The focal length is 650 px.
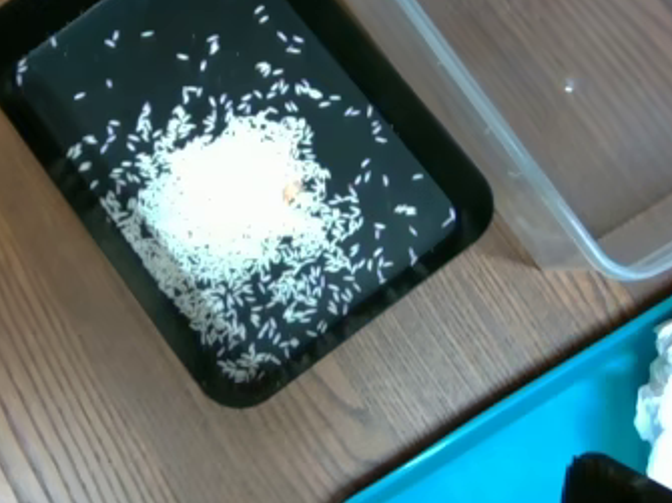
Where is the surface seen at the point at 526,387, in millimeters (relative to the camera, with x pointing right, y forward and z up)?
(104, 376, -76)

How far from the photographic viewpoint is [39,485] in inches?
14.38

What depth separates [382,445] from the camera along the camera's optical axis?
1.245ft

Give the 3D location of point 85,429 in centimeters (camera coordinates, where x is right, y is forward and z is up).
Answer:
(-14.9, 37.1, -10.6)

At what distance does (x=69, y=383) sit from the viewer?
1.225ft

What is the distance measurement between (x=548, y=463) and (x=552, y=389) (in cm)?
4.1

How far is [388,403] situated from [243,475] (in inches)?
3.67

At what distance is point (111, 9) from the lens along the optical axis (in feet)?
1.306

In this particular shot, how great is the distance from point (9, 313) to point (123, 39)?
7.29 inches

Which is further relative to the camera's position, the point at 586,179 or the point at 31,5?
the point at 586,179

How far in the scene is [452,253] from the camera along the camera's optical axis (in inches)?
15.30

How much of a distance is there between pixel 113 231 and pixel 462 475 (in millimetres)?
247

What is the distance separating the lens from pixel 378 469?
1.240 ft

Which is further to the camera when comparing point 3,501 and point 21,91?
point 21,91

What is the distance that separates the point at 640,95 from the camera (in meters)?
0.412

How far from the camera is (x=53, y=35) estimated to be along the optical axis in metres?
0.394

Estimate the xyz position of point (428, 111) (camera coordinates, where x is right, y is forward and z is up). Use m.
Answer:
(0.050, 0.370, 0.078)

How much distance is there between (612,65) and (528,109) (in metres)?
0.058

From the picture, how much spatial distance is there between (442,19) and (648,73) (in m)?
0.127

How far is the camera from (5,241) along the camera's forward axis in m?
0.381

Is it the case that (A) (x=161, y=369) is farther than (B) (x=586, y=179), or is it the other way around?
(B) (x=586, y=179)
